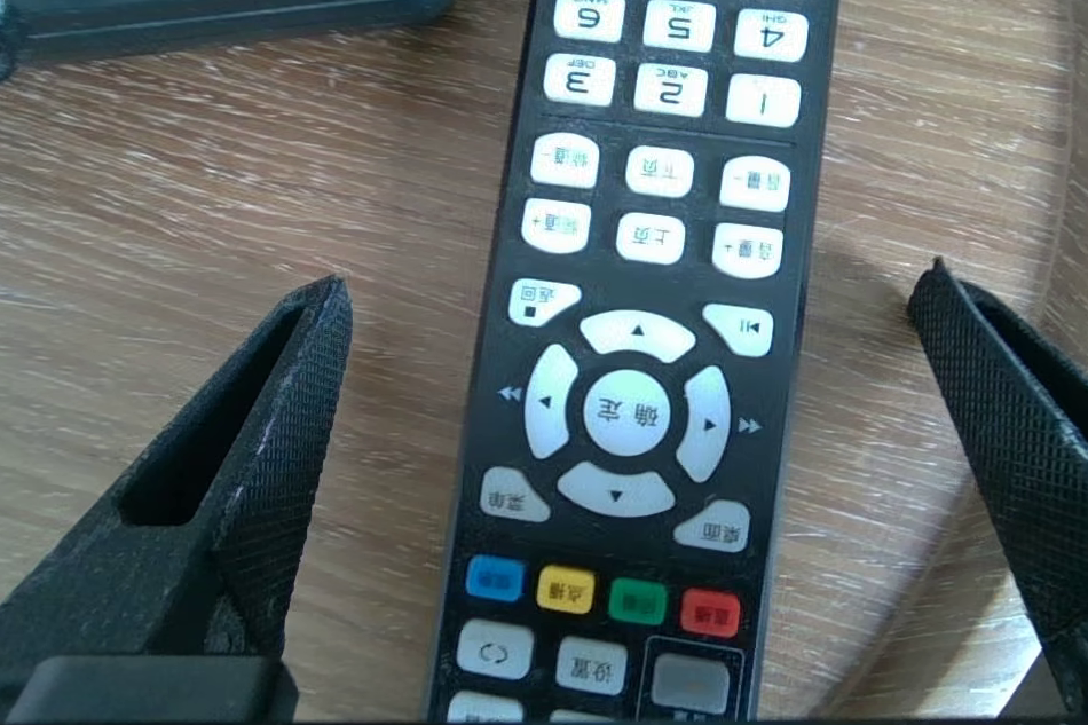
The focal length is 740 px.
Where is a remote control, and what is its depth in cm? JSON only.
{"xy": [610, 549], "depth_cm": 11.6}
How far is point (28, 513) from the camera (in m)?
0.15
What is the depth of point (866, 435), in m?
0.14
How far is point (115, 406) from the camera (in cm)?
15.4
